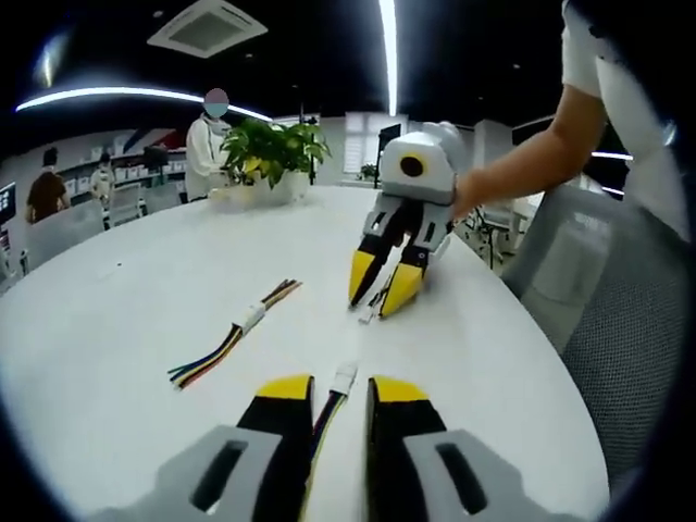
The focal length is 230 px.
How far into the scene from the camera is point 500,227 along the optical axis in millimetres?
2380

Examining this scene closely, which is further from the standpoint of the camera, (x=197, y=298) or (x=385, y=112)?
(x=385, y=112)

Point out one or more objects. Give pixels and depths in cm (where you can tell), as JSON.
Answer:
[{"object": "grey mesh chair", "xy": [609, 326]}, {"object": "white table", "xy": [131, 273]}, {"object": "white JST connector", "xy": [345, 378], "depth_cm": 12.7}, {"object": "potted plant", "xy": [271, 152], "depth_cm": 62.3}]

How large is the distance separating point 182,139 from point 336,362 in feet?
21.253

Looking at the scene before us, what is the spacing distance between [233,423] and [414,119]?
20.243 ft

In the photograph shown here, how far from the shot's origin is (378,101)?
409.8 cm

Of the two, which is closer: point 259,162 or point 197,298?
point 197,298

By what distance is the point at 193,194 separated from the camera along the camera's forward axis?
4.081 ft

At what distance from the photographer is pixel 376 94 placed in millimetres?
3727

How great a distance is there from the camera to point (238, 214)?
597mm

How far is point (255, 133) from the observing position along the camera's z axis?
1.937 feet

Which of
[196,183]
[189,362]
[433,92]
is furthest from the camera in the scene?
[433,92]

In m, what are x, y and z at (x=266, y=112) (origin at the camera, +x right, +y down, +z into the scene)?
(-1.999, -4.043, 4.607)

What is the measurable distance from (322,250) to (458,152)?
0.752ft

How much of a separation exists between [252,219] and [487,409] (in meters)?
0.587

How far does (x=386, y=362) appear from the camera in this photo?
5.59 inches

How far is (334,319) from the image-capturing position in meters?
0.186

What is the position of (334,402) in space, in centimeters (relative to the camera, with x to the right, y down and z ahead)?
(-0.6, 7.3, 11.1)
